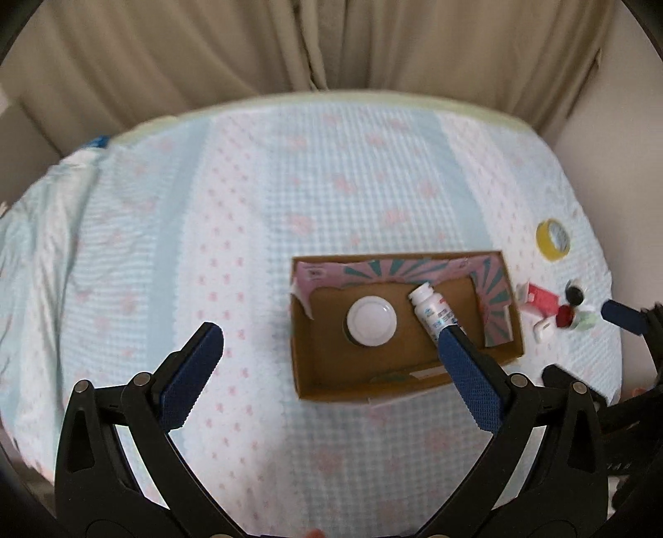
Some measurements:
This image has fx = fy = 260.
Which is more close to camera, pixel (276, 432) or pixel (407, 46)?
Pixel (276, 432) sits closer.
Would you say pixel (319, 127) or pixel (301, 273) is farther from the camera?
The more distant is pixel (319, 127).
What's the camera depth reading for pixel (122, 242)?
16.0 inches, roughly.
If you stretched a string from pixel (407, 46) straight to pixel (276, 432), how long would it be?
It comes to 33.9 inches.
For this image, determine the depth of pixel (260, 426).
Its depth is about 11.5 inches.
